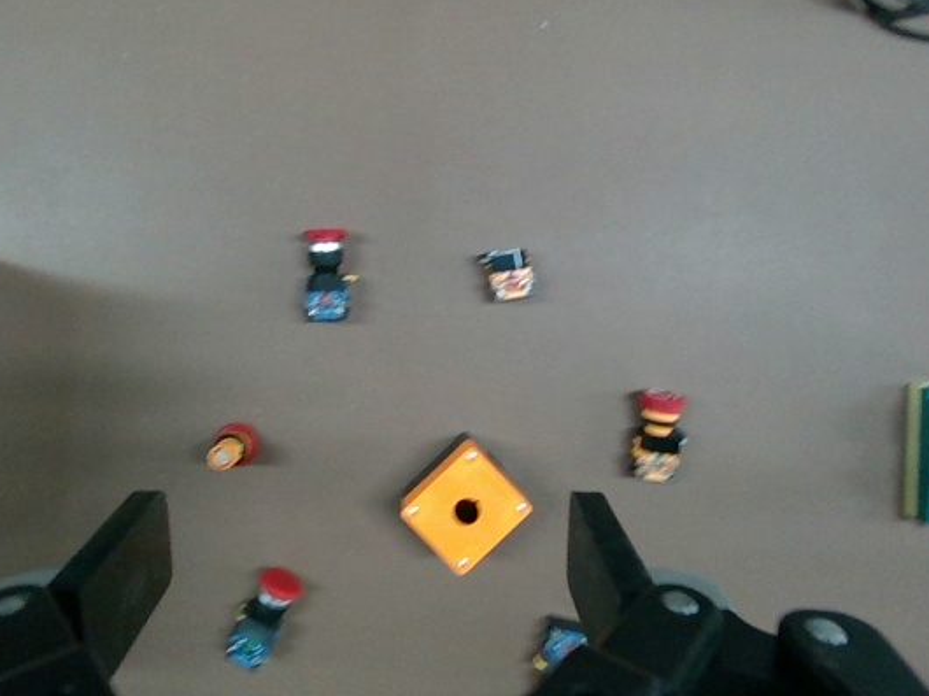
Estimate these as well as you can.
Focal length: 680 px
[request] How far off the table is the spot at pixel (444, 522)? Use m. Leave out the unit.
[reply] 0.063
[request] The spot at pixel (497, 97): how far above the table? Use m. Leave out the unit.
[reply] 0.000
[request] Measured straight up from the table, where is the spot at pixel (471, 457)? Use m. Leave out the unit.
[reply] 0.060
